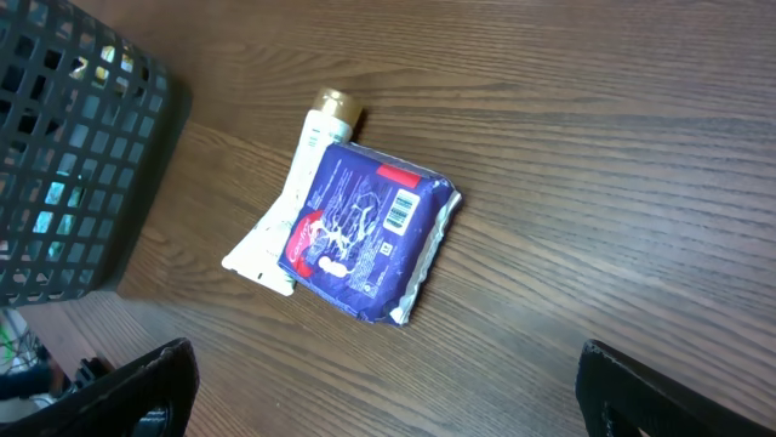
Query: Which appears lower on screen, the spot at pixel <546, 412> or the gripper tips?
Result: the spot at pixel <546, 412>
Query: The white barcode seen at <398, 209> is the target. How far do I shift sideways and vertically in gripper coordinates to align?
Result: right: 0.9 centimeters, then down: 5.1 centimeters
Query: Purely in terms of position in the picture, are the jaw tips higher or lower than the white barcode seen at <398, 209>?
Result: lower
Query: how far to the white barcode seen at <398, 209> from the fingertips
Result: 21.5 centimeters
